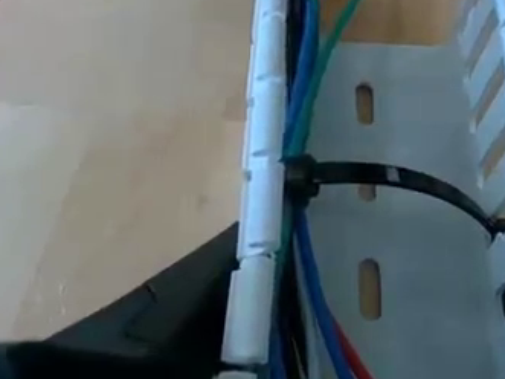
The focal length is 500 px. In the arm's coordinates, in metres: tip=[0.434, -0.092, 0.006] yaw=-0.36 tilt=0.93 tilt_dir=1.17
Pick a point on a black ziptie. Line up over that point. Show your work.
Black ziptie: pixel (414, 181)
Spot straight below the gripper: (373, 242)
Gap right in the image ≈ 0.008 m
Gap up in the image ≈ 0.010 m
Image right, in the arm's axes = (cos(yaw), sin(yaw)) = (cos(-0.36), sin(-0.36)) = (0.936, -0.352)
Image up, in the arm's axes = (-sin(yaw), cos(yaw)) = (0.352, 0.936)
Move = gap right * image right + gap up * image up = 0.008 * (0.936, -0.352) + 0.010 * (0.352, 0.936) = (0.011, 0.007) m
Target = tip + move = (0.434, -0.092) + (0.011, 0.007) = (0.445, -0.085) m
Length of the move = sqrt(0.011^2 + 0.007^2) = 0.013 m
Lined up already (within 0.02 m)? 0.013 < 0.02, so yes
